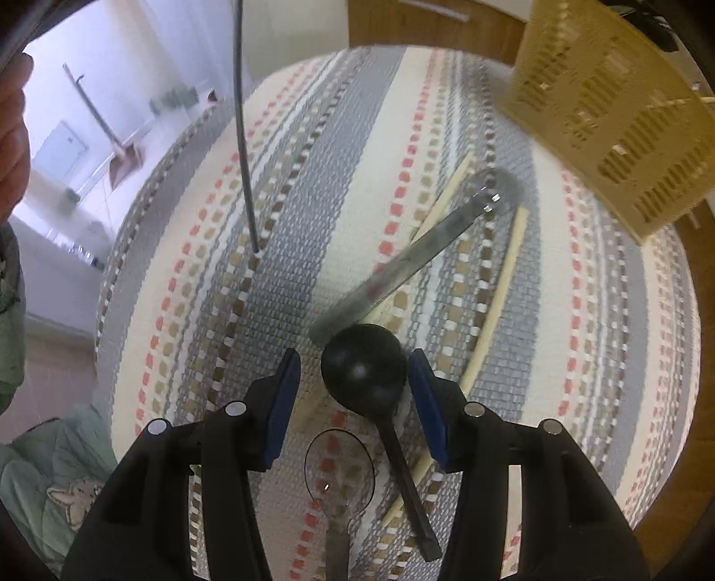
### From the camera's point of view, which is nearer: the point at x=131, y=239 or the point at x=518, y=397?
point at x=518, y=397

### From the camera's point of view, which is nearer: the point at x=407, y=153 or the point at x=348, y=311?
point at x=348, y=311

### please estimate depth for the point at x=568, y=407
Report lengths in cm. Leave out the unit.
11.3

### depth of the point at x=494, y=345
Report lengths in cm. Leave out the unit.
12.7

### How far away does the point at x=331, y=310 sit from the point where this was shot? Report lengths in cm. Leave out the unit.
13.7

